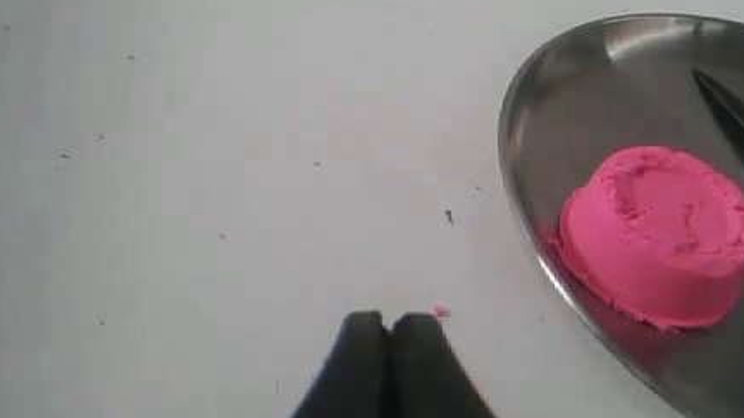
For the quickest grab of the dough at [660, 238], should the gripper parked at the left or right edge of the picture be used? right
Quick one, camera's view: which side of the dough at [660, 238] is farther from the gripper, left or right? right
Turning the picture 90 degrees anticlockwise into portrait, which half would hold the plate at [538, 102], the top or bottom? top
